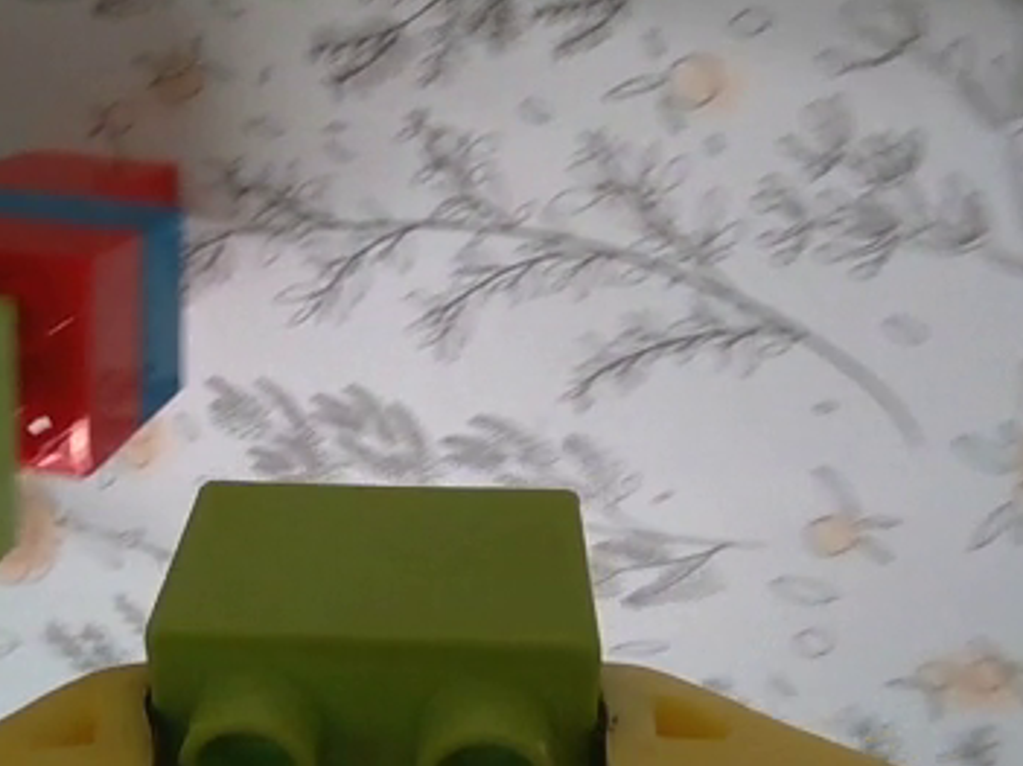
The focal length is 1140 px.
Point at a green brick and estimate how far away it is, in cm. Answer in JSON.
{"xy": [374, 656], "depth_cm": 7.8}
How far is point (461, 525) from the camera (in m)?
0.089
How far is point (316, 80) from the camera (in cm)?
21.5
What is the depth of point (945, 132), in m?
0.194
